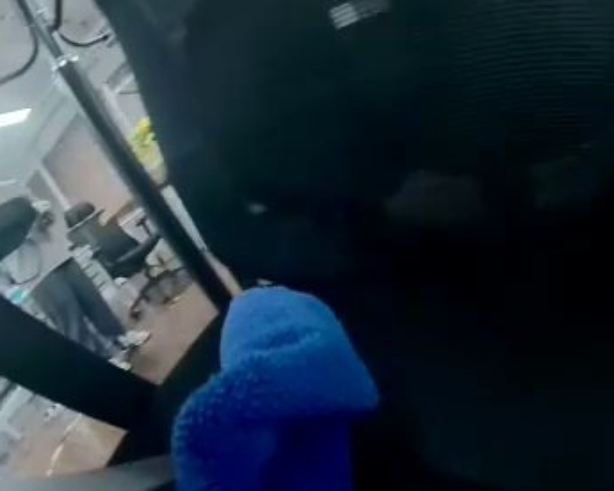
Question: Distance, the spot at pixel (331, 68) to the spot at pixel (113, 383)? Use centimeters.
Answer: About 32 cm.

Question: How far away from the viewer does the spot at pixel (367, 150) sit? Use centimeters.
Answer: About 19 cm.

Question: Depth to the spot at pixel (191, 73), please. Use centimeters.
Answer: About 20 cm.

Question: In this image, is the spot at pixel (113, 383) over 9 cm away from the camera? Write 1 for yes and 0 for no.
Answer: 1

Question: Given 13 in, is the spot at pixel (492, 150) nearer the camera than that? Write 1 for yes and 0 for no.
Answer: 1

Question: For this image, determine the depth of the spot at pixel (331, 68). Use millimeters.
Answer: About 171 mm.

